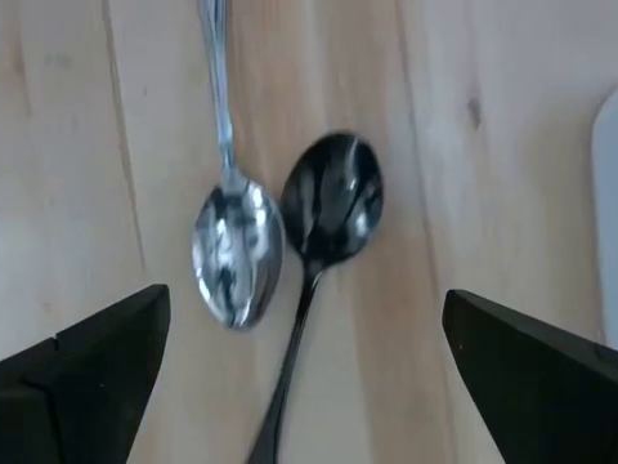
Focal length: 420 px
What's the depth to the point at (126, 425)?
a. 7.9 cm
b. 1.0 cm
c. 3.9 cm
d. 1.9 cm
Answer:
a
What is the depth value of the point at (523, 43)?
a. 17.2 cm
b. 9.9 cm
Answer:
a
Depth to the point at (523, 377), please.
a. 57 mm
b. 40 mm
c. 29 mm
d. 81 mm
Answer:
d
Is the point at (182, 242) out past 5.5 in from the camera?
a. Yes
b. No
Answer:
a
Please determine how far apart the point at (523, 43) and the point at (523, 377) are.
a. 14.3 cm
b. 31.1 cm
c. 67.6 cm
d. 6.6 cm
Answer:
a
